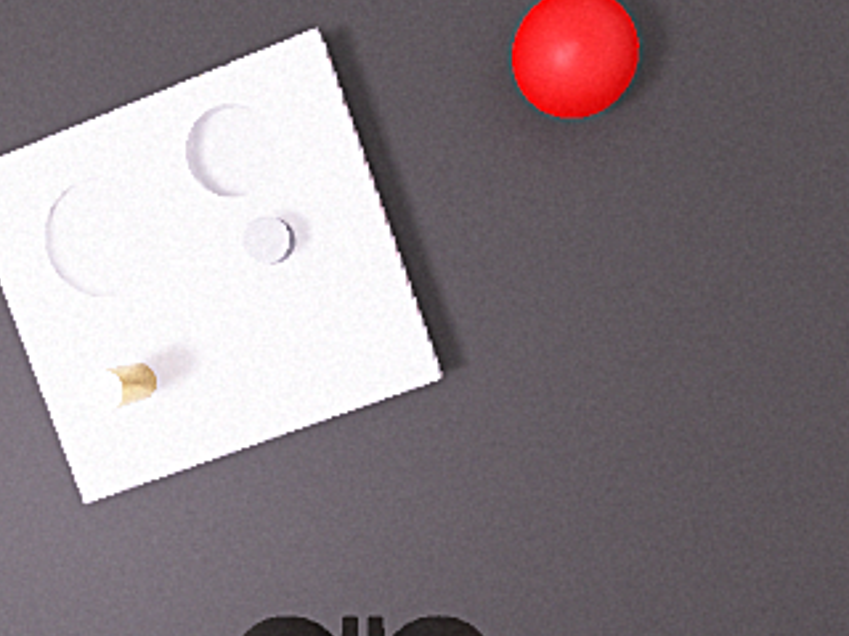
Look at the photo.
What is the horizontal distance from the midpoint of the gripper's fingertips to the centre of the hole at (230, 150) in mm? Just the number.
119

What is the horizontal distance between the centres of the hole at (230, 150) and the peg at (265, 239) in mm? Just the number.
36

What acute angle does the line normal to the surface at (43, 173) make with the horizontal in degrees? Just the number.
90

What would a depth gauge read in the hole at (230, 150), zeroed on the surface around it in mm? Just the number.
10

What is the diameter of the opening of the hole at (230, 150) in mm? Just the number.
34

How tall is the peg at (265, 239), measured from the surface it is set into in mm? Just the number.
14

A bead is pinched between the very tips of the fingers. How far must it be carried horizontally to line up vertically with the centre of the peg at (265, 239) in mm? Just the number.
85

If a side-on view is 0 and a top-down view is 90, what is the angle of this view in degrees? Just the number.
87

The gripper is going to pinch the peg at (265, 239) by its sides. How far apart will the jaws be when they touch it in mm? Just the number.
17

